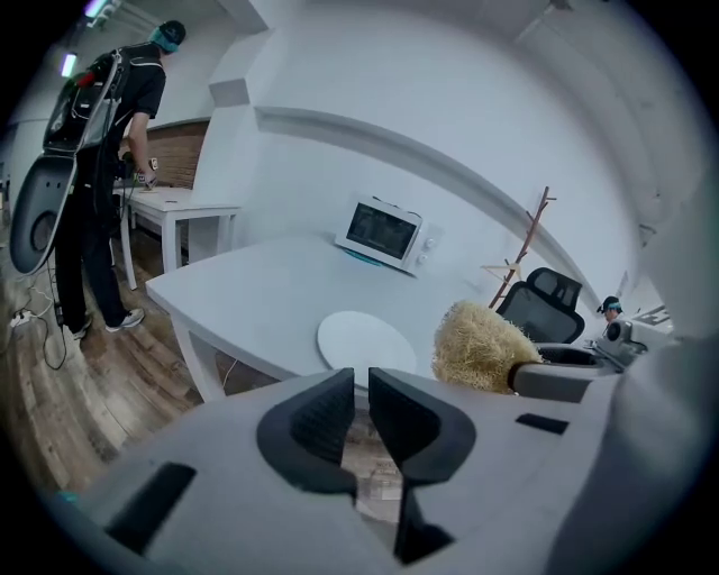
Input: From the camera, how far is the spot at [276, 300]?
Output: approximately 267 mm
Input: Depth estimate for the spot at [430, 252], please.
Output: approximately 703 mm
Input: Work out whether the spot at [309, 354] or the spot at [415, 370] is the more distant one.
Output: the spot at [415, 370]
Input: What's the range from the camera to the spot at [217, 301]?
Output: approximately 206 mm
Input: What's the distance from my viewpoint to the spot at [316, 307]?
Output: approximately 295 mm
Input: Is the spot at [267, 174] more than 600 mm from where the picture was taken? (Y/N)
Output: Y
